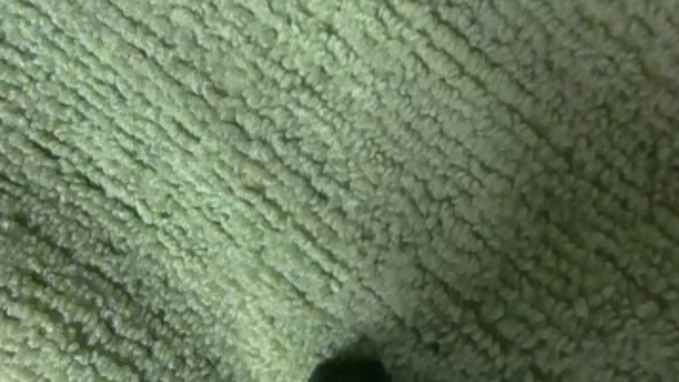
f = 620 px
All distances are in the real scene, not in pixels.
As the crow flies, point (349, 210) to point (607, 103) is 3 centimetres.
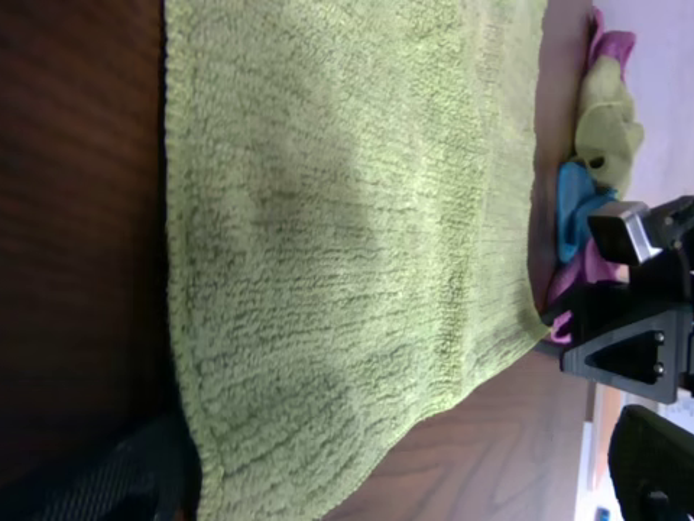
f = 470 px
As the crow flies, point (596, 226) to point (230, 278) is 30 centimetres.
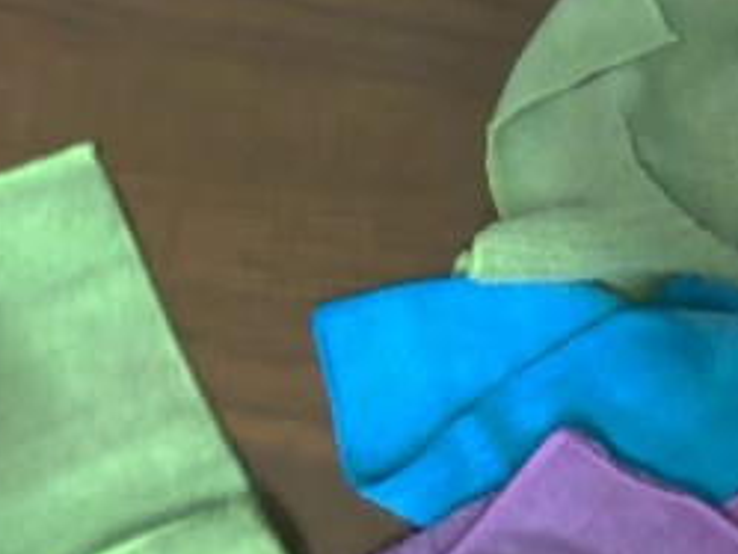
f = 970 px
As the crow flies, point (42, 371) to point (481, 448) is 20 centimetres.
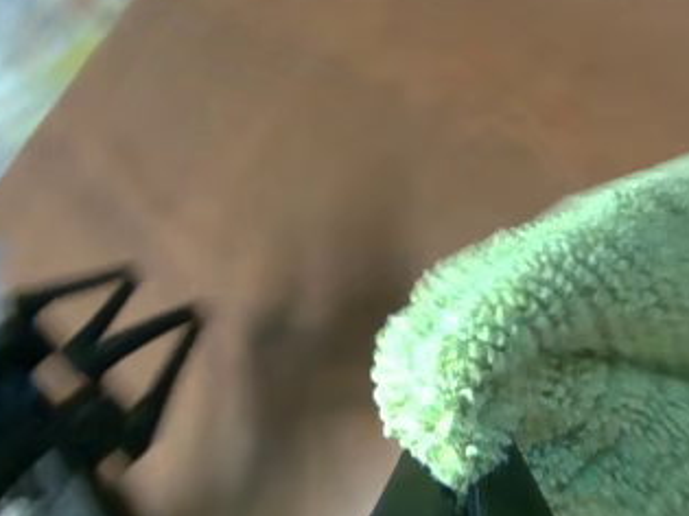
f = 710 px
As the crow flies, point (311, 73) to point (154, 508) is 37 centimetres.
